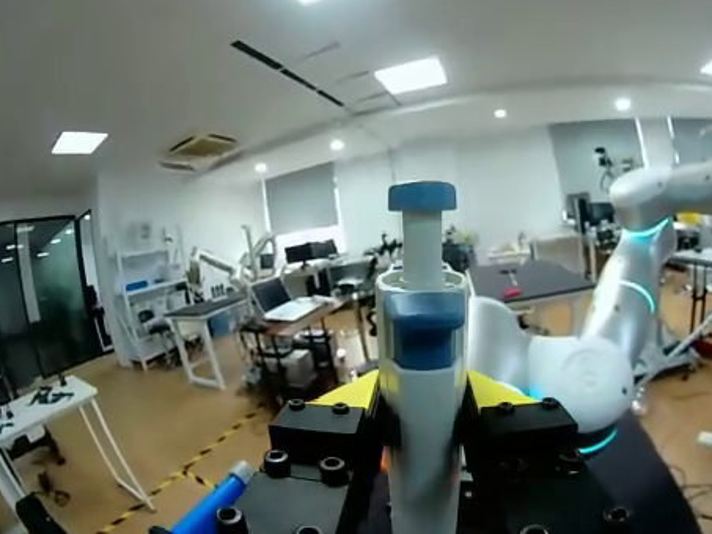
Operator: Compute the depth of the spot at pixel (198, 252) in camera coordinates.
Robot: It's 256.6 cm away.
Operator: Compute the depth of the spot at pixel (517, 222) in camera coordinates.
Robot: It's 466.7 cm away.
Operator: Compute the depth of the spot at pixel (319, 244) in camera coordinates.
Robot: It's 586.5 cm away.
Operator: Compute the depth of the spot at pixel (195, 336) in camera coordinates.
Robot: It's 437.3 cm away.
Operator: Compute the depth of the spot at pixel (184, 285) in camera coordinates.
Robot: It's 456.1 cm away.
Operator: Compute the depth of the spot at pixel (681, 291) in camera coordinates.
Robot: It's 250.6 cm away.
